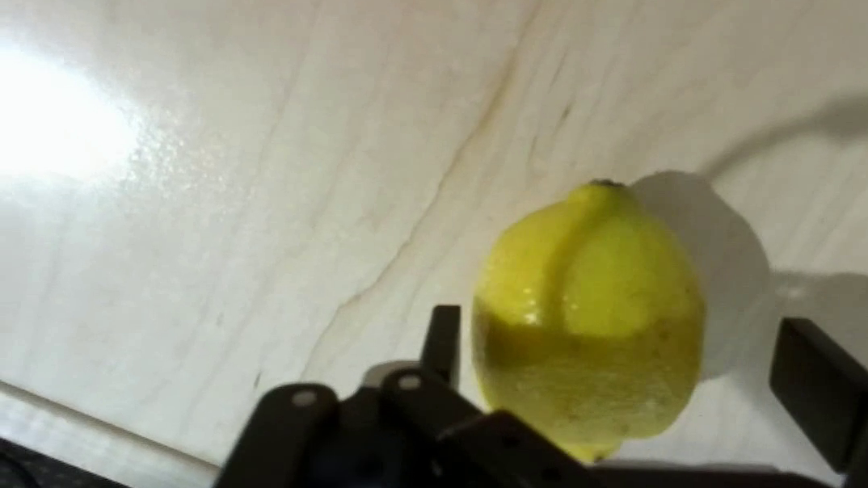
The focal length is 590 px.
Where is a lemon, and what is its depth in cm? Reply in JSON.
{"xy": [586, 295], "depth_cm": 14.8}
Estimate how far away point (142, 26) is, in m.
0.176
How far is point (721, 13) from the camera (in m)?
0.186
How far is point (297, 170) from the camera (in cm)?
19.0
